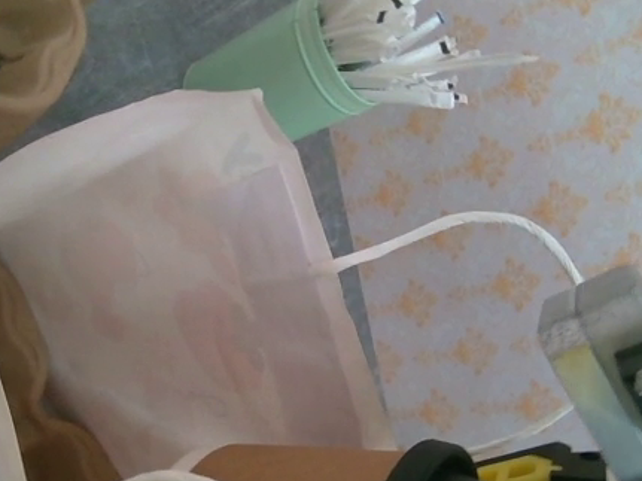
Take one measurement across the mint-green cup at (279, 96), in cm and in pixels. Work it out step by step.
Actual size ~ 9.7 cm
Opposite edges: (251, 28), (297, 138)
Size in pixels = sqrt((297 - 251)**2 + (138 - 28)**2) = 119 px
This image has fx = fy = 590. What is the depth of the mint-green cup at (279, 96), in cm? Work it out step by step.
Distance = focal length * actual size / size in pixels = 590 * 9.7 / 119 = 48.1 cm
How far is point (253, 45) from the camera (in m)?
0.48
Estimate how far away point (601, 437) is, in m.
0.12
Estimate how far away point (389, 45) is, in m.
0.40
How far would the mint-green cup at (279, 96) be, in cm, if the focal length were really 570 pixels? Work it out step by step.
Distance = focal length * actual size / size in pixels = 570 * 9.7 / 119 = 46.5 cm
